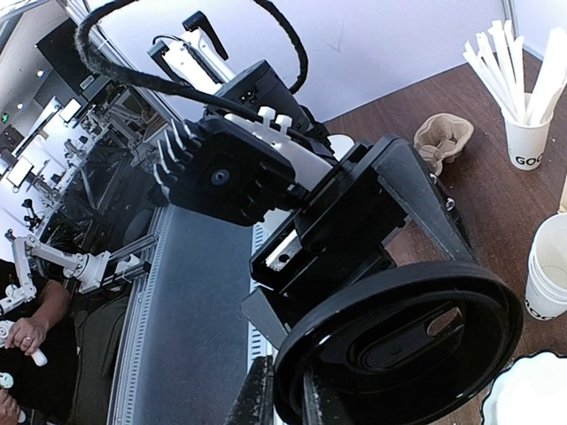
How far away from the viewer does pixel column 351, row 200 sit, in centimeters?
~14.1 centimeters
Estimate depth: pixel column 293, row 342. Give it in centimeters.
~7.5 centimeters
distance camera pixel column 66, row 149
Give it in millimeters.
~3079 millimeters
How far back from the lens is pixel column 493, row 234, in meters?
~0.386 meters
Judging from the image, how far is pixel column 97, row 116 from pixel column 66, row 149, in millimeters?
~611 millimeters
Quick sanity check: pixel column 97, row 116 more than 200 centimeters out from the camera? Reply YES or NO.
YES
